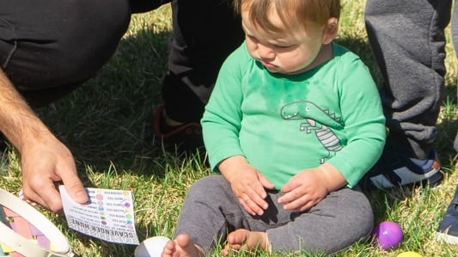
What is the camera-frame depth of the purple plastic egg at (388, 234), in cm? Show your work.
Opposite edges: (388, 220), (388, 251)
Physical size across the line of sight ≈ 8.5 cm
Size in the image = 251 - 220 = 31 px
Focal length ≈ 1080 px
Distance = focal length · physical size / size in the image = 1080 · 8.5 / 31 = 296.1 cm
